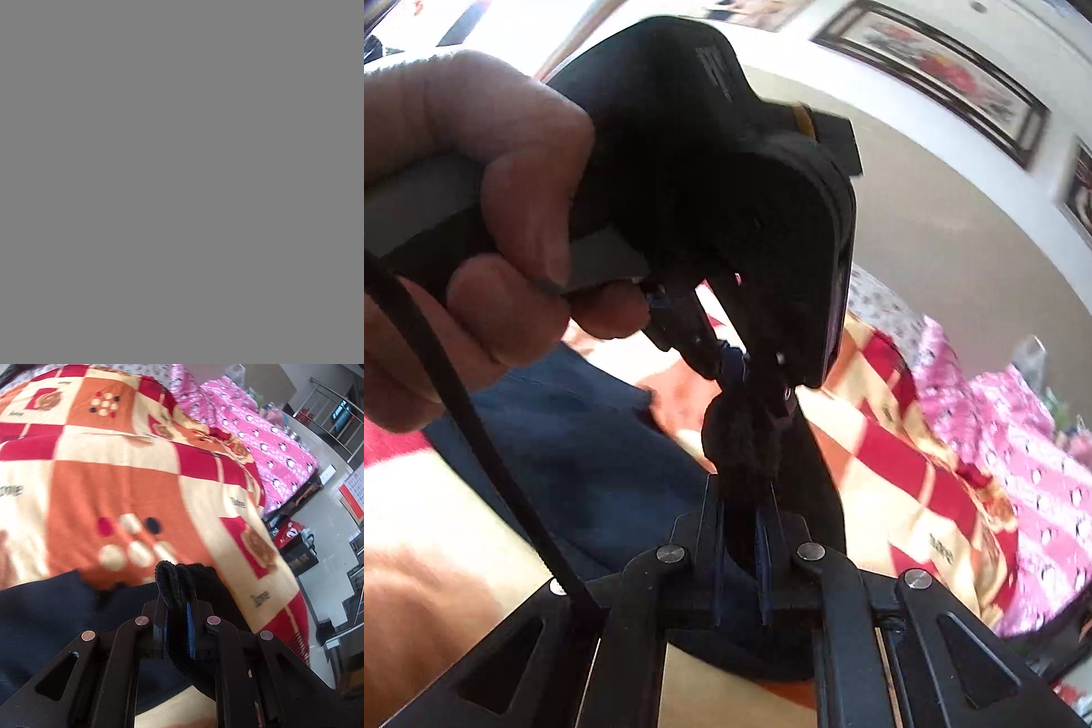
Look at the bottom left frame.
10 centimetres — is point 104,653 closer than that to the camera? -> Yep
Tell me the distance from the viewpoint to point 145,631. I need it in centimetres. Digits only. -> 7.5
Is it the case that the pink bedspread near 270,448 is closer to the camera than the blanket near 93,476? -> Nope
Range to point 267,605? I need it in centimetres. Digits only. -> 28.4
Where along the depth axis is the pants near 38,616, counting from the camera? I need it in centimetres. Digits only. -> 10.5
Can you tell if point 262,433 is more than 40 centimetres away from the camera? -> Yep
